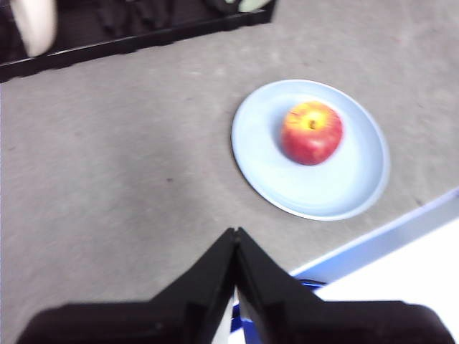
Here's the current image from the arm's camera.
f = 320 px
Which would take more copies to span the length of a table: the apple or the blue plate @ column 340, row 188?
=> the apple
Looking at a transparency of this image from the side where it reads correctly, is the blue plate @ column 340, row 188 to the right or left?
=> right
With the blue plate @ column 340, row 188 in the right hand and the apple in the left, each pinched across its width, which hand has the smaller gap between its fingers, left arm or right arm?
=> left arm
